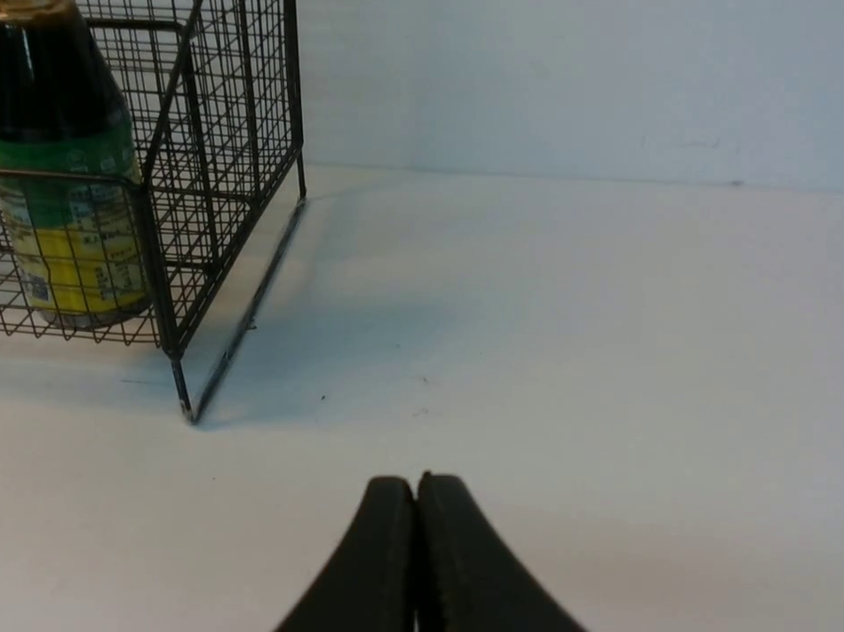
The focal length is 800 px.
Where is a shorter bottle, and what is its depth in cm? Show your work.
Pixel: (65, 198)
Endpoints: (1, 168), (134, 144)
Span in the image = √((134 − 1)² + (168 − 144)²) = 135 px
True span ≈ 5.2 cm
Depth = focal length × true span / span in the image = 800 × 5.2 / 135 = 30.8 cm
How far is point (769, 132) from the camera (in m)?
0.54
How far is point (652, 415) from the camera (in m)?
0.37
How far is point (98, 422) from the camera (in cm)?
37.1
